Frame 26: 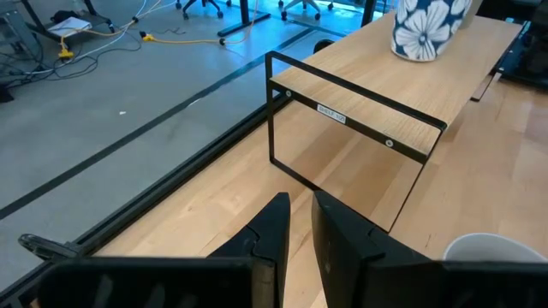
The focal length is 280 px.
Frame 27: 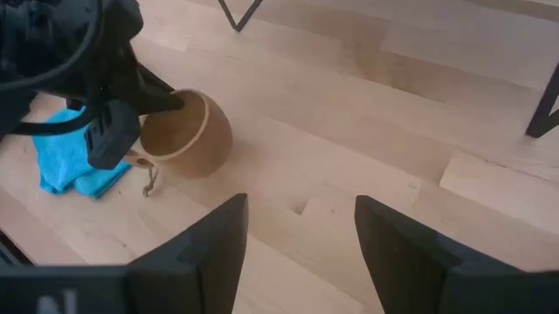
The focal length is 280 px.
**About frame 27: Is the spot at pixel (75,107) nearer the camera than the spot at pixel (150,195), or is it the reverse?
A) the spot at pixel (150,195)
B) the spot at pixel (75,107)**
B

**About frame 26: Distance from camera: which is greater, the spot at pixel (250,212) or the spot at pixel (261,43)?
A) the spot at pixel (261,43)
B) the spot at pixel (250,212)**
A

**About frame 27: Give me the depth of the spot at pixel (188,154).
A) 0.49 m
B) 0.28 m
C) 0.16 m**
B

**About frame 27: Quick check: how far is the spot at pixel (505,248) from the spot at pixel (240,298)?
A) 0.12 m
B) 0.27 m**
B

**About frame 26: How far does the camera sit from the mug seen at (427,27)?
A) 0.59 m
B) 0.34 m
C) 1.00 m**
B

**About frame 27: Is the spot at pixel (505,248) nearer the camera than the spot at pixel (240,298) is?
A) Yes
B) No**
A

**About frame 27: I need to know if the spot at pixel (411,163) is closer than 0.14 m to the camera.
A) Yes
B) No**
B

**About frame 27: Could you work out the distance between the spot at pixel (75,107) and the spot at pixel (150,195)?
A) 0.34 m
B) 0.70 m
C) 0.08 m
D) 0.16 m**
D

